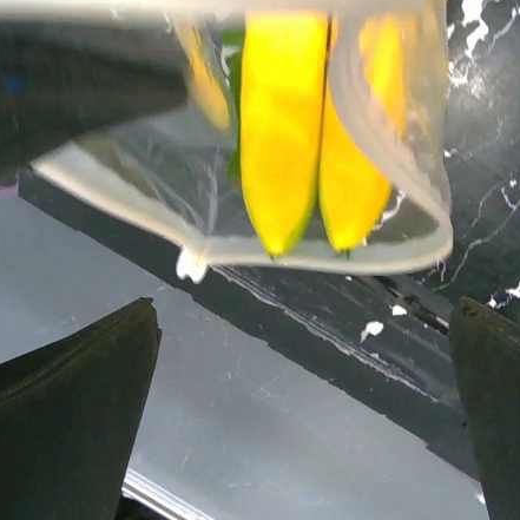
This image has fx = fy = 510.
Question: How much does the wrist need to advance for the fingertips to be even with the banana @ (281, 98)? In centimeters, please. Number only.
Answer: 8.5

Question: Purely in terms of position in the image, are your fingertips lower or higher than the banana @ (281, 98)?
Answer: lower

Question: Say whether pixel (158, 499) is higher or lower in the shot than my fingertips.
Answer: lower

